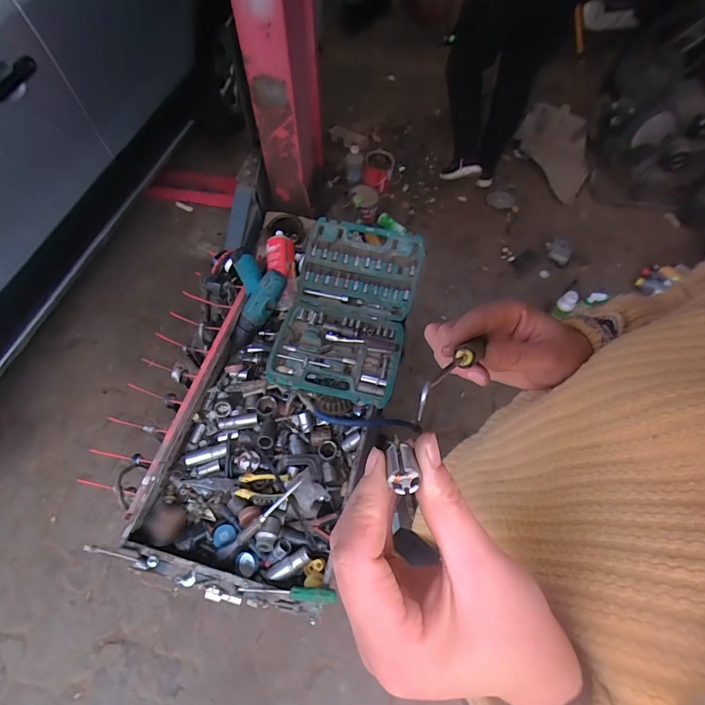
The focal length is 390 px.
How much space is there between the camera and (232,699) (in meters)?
1.08

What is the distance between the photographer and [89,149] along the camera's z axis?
128.6 cm

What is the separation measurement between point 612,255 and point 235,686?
8.037 feet

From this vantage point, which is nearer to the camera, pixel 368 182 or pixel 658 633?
pixel 658 633

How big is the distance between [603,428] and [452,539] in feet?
0.42

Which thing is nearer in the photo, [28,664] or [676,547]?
[676,547]

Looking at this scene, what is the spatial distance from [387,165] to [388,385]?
1487mm

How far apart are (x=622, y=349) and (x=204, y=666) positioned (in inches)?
54.23

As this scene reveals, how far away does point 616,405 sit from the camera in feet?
0.73

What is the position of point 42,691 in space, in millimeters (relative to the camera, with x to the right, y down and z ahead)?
(-842, 920, 1056)

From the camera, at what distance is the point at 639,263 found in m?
2.07

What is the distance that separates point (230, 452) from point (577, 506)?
0.62 meters

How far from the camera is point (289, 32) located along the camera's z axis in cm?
110.5

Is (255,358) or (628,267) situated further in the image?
(628,267)

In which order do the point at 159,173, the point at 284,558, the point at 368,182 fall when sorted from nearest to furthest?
the point at 284,558 → the point at 159,173 → the point at 368,182

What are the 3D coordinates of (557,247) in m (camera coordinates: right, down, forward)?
(1.055, -0.539, 2.001)

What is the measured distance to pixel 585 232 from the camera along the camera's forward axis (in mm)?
2125

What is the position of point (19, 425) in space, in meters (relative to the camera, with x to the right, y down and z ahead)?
(-1.159, 0.254, 1.355)

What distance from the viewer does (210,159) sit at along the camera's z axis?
161.9 cm

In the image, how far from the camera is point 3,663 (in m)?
1.07

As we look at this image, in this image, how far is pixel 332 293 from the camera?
32.27 inches

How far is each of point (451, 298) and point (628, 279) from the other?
1005mm

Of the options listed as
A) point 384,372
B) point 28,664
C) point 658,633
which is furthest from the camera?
point 28,664
